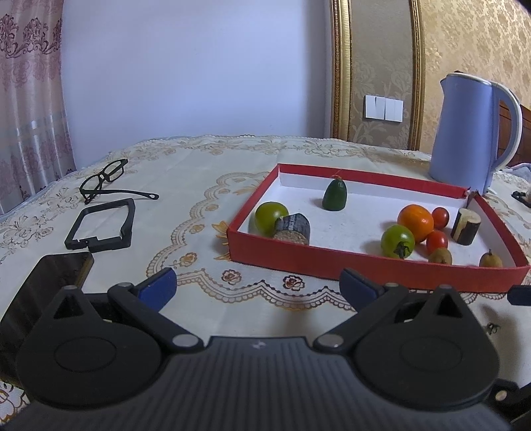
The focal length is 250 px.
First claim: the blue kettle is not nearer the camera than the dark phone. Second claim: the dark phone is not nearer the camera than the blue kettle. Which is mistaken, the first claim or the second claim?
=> the second claim
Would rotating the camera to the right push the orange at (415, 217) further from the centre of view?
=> no
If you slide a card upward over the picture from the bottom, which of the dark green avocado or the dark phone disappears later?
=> the dark green avocado
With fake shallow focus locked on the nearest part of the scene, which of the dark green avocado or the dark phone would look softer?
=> the dark green avocado
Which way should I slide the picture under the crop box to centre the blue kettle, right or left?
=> left
